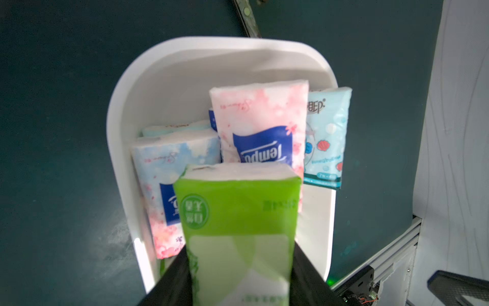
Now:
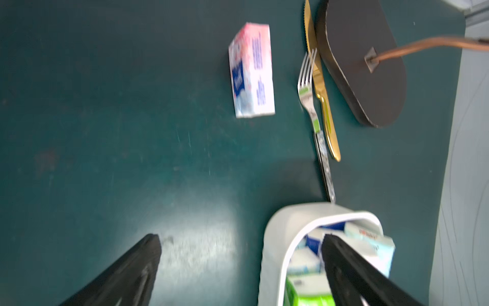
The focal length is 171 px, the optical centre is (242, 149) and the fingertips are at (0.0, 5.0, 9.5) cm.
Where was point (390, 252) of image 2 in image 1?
[344, 101]
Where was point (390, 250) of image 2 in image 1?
[345, 98]
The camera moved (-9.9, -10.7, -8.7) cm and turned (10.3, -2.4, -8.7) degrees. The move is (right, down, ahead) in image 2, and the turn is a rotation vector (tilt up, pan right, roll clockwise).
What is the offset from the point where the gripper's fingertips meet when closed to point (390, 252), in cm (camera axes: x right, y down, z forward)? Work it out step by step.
In image 1: (344, 101)
Lens distortion: small, but non-square pixels can throw off triangulation
Estimated depth: about 20.1 cm
Right of the camera: about 17.4 cm
Down from the camera: about 11.4 cm
From the fingertips = (right, down, depth) - fingertips = (17.4, 11.4, 20.1) - (0.0, 5.0, 9.5) = (17.4, 6.4, 10.6) cm
If I closed now, would that point be between the fingertips? no
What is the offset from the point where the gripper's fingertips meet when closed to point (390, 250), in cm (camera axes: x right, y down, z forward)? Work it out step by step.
In image 1: (345, 98)
Lens distortion: small, but non-square pixels can throw off triangulation
Estimated depth: about 20.1 cm
Right of the camera: about 17.5 cm
Down from the camera: about 11.1 cm
From the fingertips = (right, down, depth) - fingertips = (17.5, 11.1, 20.1) - (0.0, 5.0, 9.5) = (17.5, 6.1, 10.6) cm
If I closed now, would that point be between the fingertips? no
